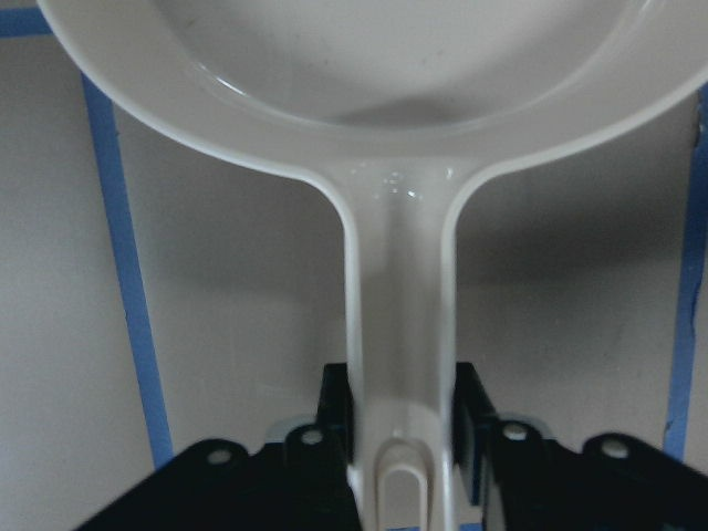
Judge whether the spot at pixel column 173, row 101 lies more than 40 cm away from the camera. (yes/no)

No

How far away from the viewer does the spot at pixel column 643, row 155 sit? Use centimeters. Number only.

21.1

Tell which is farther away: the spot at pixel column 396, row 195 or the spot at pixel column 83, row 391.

spot at pixel column 83, row 391

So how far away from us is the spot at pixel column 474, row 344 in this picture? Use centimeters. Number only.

23.0

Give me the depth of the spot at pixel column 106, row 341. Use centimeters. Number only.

22.5

